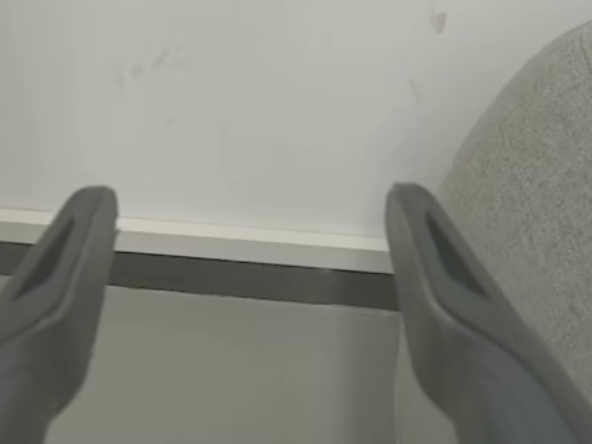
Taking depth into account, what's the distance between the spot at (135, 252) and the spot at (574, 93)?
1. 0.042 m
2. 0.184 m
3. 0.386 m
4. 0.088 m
3. 0.386 m
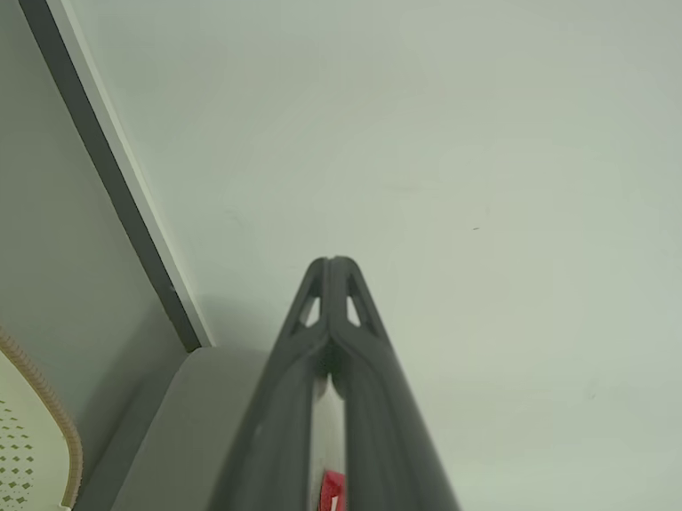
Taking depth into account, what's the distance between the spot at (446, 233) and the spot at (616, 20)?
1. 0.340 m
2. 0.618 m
1. 0.340 m
